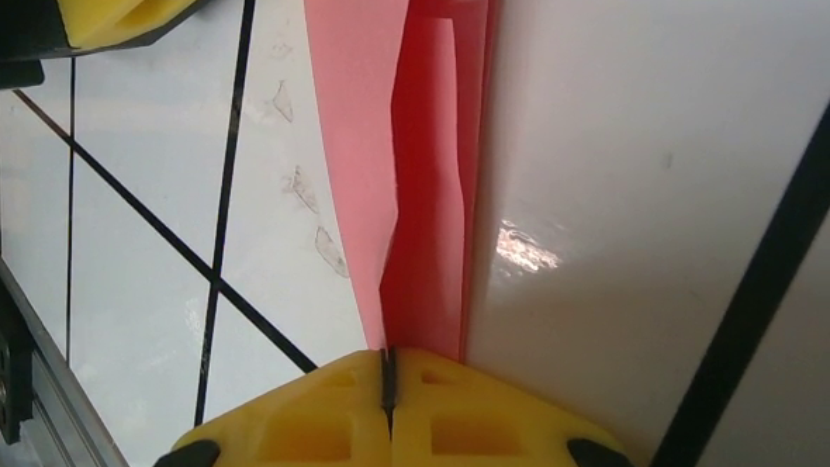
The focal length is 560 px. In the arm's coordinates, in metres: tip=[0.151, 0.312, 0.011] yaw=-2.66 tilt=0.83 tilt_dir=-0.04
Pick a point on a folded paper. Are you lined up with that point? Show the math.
Folded paper: pixel (422, 114)
Going straight down, the gripper lands at: (407, 373)
Gap right in the picture ≈ 0.008 m
Gap up in the picture ≈ 0.044 m
Picture right, in the arm's axes = (cos(yaw), sin(yaw)) = (cos(-2.66), sin(-2.66)) = (-0.886, -0.463)
Picture up, in the arm's axes = (-sin(yaw), cos(yaw)) = (0.463, -0.886)
Move = gap right * picture right + gap up * picture up = 0.008 * (-0.886, -0.463) + 0.044 * (0.463, -0.886) = (0.013, -0.043) m
New position = tip + move = (0.151, 0.312) + (0.013, -0.043) = (0.164, 0.269) m
Distance to move = sqrt(0.013^2 + (-0.043)^2) = 0.045 m
Lined up (within 0.02 m)? 0.045 >= 0.02, so no
